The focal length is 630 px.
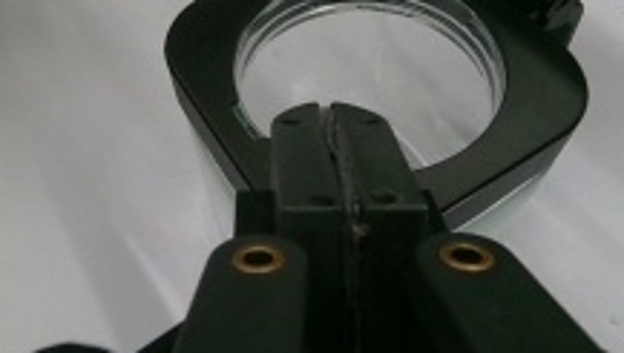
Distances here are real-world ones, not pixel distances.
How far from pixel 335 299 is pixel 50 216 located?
0.150 metres

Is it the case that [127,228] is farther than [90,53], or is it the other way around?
[90,53]

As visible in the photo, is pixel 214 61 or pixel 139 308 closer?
pixel 214 61

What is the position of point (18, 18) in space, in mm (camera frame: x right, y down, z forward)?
(-122, -65, 246)

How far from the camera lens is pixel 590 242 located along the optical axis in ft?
0.658

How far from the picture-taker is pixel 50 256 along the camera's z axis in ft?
0.641

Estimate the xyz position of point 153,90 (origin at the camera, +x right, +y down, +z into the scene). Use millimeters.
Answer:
(-59, -32, 229)

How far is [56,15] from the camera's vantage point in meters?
0.247

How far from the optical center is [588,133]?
8.69 inches

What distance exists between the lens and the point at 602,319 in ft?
0.619

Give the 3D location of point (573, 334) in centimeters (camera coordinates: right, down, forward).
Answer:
(2.4, 1.4, 6.1)

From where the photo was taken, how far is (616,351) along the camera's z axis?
18.4 cm

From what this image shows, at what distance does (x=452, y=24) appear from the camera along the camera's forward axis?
149 mm

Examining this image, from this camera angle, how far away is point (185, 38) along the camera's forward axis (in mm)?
134

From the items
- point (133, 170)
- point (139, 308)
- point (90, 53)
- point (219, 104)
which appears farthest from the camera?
point (90, 53)

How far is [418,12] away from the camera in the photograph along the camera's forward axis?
0.156 meters

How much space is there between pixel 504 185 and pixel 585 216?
0.093 meters

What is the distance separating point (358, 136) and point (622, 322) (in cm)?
13.2

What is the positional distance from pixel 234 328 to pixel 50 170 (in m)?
0.172

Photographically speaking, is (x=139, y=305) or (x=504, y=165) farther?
(x=139, y=305)

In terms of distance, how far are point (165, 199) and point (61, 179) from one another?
3.8cm

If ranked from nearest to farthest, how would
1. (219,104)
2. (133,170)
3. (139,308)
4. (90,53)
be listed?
1. (219,104)
2. (139,308)
3. (133,170)
4. (90,53)

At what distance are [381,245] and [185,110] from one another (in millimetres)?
68
